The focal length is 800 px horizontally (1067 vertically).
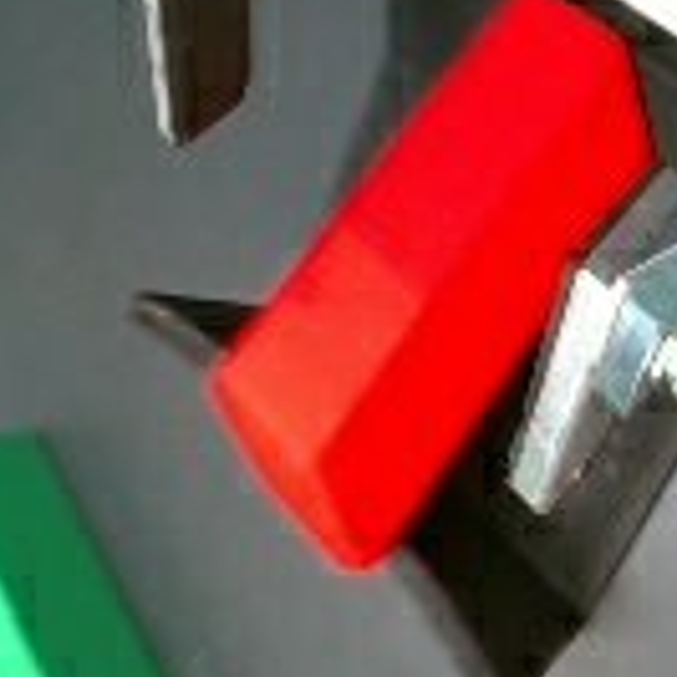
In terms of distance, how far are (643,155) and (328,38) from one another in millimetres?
115

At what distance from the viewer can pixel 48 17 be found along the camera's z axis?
335 mm

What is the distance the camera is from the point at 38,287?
33.7cm

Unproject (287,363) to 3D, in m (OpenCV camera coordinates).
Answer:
(-0.010, 0.004, 0.159)

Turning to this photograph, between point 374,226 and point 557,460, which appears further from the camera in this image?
point 374,226

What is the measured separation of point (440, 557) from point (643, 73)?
0.315 ft

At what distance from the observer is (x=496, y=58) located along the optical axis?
0.183m

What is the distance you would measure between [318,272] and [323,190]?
0.105 metres

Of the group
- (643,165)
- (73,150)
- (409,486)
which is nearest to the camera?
(409,486)

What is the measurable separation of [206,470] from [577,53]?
0.172 m

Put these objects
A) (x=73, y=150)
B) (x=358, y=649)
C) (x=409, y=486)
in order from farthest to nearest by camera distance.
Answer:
(x=73, y=150) → (x=358, y=649) → (x=409, y=486)

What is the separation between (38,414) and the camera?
33.6 centimetres

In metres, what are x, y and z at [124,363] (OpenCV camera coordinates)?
(-0.084, 0.008, 0.312)

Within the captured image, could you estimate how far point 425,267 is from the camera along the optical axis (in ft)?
0.539

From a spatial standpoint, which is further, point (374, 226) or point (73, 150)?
point (73, 150)

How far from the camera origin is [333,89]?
0.267 m

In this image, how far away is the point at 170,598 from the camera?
0.980ft

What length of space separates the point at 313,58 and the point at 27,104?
0.143 meters

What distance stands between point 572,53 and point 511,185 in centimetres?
3.0

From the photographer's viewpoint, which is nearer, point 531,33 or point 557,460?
point 557,460

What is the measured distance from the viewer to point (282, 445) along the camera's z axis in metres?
0.155

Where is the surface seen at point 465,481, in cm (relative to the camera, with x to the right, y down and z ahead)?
(3.7, 3.2, 23.4)

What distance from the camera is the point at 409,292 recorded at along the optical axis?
16.2 centimetres
